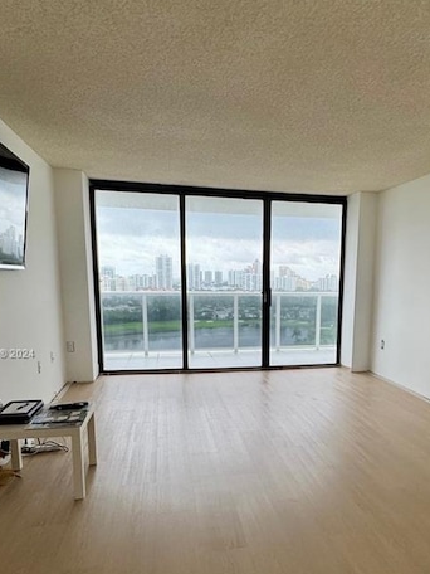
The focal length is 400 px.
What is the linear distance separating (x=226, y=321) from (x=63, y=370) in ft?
6.74

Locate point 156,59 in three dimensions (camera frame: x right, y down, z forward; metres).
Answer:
(-0.26, -1.09, 2.33)

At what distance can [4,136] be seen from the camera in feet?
11.2

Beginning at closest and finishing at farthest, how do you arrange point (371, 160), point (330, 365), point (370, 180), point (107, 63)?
point (107, 63)
point (371, 160)
point (370, 180)
point (330, 365)

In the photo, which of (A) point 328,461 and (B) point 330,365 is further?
(B) point 330,365

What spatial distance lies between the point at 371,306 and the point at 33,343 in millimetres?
3907

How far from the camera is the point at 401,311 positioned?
446 centimetres

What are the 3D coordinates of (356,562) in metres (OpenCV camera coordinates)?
(0.62, 1.21, 1.52)

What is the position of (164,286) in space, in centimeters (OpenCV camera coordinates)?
(-59, 7, 535)

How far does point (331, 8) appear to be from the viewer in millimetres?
1787

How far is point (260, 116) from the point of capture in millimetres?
2950

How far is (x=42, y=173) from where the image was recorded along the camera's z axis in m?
4.38

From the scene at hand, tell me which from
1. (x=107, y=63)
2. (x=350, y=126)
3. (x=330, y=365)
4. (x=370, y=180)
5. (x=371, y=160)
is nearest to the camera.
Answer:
(x=107, y=63)

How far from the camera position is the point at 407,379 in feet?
13.9

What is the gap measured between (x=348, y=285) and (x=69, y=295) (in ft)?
11.3

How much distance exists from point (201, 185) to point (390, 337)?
2.92 m

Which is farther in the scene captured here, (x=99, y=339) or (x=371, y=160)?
(x=99, y=339)

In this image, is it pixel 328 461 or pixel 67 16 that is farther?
pixel 328 461

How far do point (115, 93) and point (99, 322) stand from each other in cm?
305

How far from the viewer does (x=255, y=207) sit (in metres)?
5.38

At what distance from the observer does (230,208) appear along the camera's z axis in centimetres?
538

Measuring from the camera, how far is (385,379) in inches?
184

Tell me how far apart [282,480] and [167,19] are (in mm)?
2389
